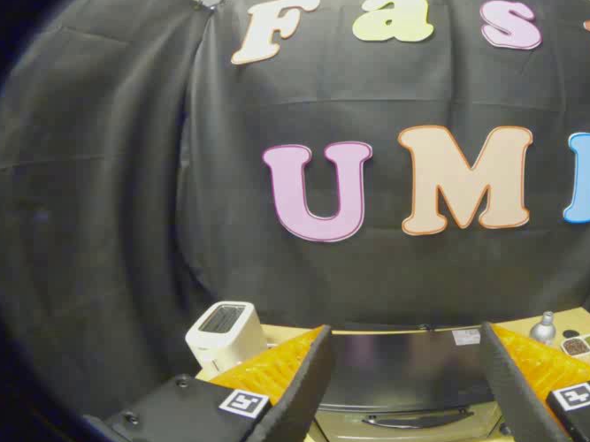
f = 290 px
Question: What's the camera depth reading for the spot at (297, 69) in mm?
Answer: 730 mm

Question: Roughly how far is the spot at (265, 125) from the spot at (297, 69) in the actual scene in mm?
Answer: 206 mm

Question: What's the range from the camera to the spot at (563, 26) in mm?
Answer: 387 mm

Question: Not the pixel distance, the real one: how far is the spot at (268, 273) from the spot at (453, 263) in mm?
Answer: 550 mm

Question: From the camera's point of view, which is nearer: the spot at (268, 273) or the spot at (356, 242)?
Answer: The spot at (356, 242)

